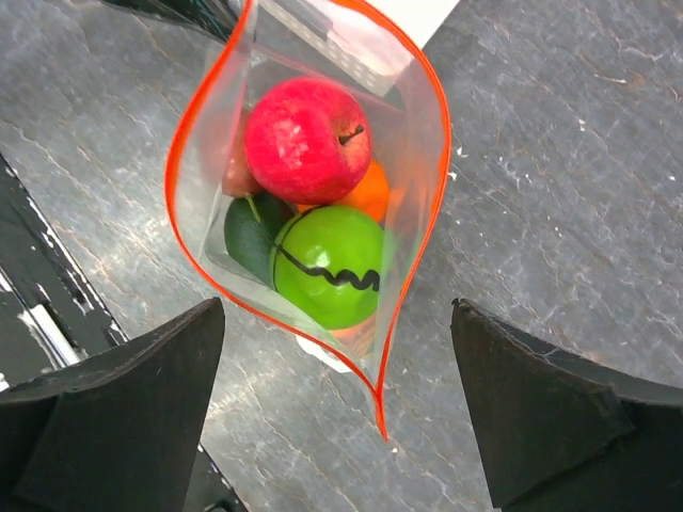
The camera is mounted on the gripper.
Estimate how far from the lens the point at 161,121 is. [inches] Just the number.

15.6

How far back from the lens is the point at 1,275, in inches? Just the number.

15.2

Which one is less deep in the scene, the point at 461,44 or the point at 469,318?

point at 469,318

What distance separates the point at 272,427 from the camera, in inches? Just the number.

15.9

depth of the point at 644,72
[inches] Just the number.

16.4

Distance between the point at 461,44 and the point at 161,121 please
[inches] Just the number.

11.9

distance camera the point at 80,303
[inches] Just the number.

15.5

